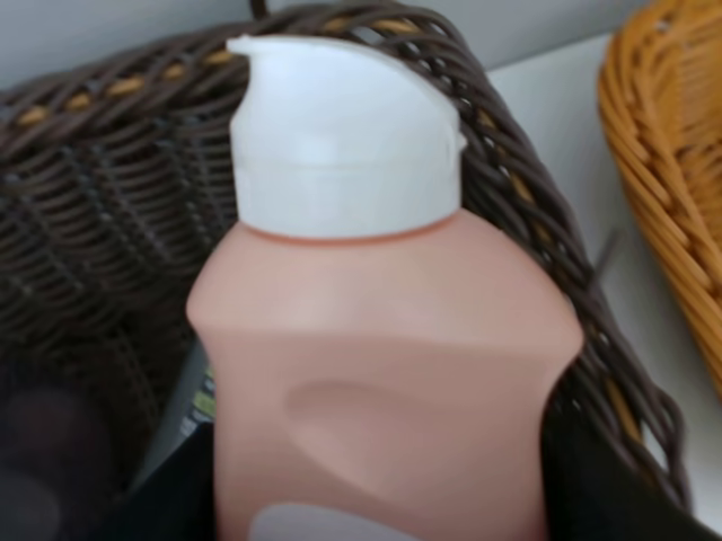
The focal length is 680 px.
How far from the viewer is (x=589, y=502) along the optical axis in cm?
9.5

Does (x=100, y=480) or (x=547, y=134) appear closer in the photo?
(x=100, y=480)

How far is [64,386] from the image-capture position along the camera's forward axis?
230 millimetres

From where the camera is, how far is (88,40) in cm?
26.8

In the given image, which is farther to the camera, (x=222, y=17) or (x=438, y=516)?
(x=222, y=17)

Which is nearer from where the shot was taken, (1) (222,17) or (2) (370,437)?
(2) (370,437)

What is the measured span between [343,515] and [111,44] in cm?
24.1

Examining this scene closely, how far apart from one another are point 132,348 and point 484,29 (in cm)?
18.4

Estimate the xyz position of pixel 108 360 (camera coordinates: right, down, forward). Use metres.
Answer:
(-0.089, 0.030, 0.238)

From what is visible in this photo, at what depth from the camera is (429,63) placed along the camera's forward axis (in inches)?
6.84

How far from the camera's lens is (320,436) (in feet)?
0.29

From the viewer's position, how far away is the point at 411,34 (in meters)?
0.17

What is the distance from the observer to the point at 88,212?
200 mm

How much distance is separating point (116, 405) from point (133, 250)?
0.06 m

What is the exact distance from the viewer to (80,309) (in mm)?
229

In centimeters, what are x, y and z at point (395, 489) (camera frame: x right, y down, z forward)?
(0.3, 2.7, 8.5)

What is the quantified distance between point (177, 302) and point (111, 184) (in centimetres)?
6.0
